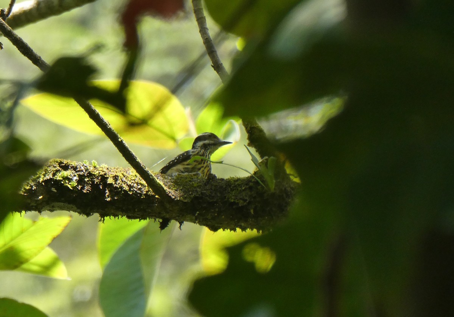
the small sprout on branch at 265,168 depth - 53.3 centimeters
